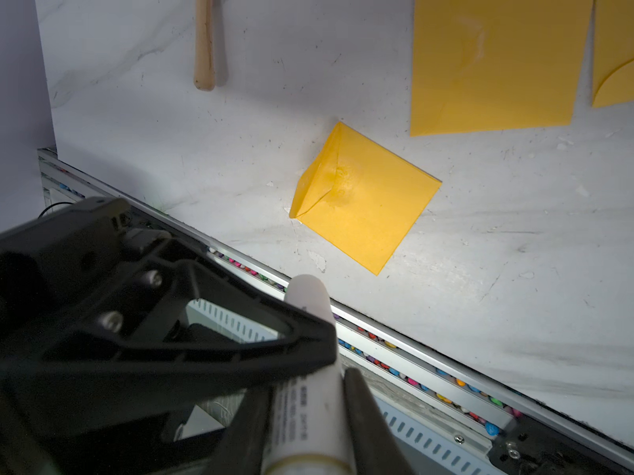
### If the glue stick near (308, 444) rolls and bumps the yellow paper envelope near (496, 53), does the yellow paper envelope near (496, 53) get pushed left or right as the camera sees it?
right

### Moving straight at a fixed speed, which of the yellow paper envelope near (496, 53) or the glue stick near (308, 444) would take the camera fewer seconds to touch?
the glue stick

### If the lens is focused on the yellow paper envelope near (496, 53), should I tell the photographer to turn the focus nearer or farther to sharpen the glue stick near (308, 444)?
nearer

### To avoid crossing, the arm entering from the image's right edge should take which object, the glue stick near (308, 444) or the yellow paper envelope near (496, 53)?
the yellow paper envelope

